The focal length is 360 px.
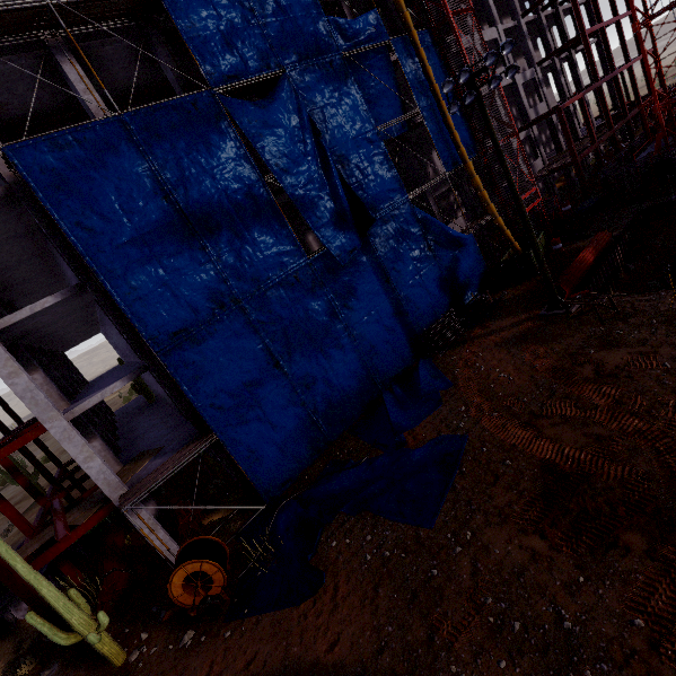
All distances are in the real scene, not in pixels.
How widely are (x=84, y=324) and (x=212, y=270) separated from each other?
15.3 metres

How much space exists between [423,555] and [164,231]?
556 inches

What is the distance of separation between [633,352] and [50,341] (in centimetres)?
3023

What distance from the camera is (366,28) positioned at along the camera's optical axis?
20.0 m

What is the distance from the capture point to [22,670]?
1358 cm

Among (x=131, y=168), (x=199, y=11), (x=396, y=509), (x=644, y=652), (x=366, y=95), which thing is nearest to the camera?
(x=644, y=652)

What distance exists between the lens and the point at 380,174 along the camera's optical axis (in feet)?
65.7

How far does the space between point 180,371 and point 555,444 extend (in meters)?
13.2

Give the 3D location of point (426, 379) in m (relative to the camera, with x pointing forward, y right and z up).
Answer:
(17.69, 4.27, -2.05)

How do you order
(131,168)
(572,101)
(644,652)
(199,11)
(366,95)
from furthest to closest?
(572,101)
(366,95)
(199,11)
(131,168)
(644,652)

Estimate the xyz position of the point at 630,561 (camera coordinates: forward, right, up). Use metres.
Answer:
(7.57, 6.06, -4.65)

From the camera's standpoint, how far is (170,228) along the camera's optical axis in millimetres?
14000

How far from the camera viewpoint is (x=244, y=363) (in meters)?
15.3

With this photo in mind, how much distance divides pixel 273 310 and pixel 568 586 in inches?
519

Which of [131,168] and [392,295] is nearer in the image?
[131,168]

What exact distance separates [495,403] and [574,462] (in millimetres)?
3991

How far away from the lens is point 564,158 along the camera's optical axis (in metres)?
30.5

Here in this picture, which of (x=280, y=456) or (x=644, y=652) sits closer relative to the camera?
(x=644, y=652)

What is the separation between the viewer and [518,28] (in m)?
32.4

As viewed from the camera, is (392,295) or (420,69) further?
(420,69)

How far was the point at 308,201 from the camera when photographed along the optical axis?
17150mm

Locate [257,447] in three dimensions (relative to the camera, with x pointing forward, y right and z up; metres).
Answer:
(15.40, -3.47, -4.73)

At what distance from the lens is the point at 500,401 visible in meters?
14.0
